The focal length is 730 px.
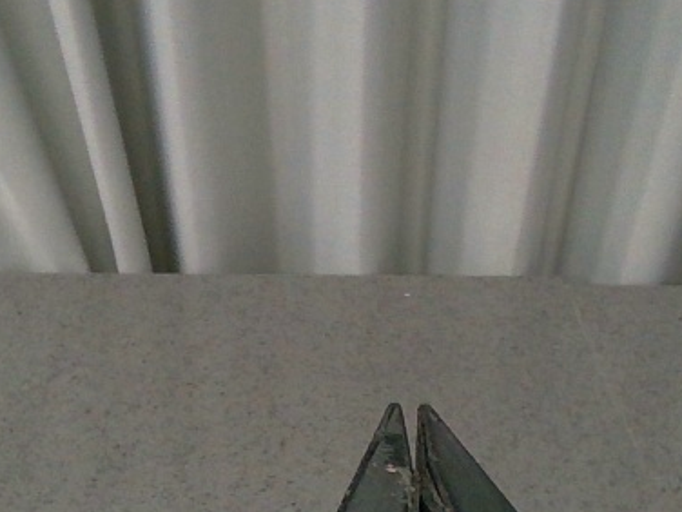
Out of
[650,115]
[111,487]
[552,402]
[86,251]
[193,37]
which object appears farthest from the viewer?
[86,251]

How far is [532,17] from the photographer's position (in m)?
0.514

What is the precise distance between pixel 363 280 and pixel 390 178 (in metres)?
0.089

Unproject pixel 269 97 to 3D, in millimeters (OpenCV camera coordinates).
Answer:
(-60, -132, 600)

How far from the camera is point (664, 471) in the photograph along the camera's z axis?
445 millimetres

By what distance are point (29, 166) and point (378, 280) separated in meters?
0.298

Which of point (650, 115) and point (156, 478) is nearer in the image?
point (156, 478)

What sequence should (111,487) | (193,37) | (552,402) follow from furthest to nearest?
(193,37), (552,402), (111,487)

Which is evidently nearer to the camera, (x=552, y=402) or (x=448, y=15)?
(x=552, y=402)

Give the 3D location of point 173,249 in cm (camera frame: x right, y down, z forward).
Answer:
(-15.2, -0.6, 65.3)

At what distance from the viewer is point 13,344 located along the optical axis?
54.3cm

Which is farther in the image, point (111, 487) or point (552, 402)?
point (552, 402)

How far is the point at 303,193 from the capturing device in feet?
2.101

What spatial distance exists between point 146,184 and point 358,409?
0.910 feet

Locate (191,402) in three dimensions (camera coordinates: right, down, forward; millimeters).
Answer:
(-102, 100, 491)

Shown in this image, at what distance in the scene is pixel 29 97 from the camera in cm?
55.6

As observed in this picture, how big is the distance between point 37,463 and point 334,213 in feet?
0.999

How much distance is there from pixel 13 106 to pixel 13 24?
5.9cm

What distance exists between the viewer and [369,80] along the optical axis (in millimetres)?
542

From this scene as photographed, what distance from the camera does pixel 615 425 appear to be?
0.477 meters

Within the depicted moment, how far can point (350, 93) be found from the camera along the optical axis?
1.811 feet

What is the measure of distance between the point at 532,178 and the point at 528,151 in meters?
0.025

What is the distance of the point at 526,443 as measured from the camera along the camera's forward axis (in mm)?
462
